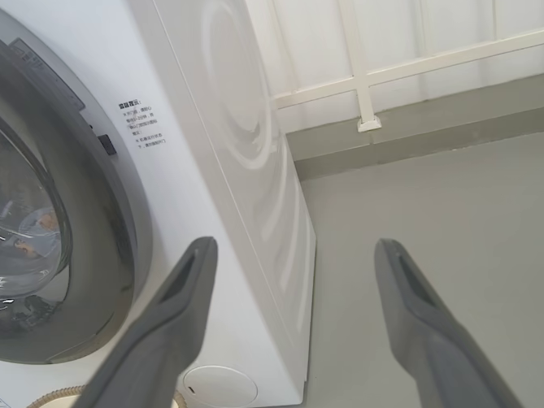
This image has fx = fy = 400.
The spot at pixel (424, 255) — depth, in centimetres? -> 83 centimetres
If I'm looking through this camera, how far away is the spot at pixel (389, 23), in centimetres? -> 122 centimetres
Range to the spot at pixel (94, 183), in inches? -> 15 inches
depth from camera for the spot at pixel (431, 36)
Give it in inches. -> 48 inches
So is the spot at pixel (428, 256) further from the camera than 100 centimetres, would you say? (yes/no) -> no
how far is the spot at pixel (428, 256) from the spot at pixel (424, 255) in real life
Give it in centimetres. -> 1 centimetre
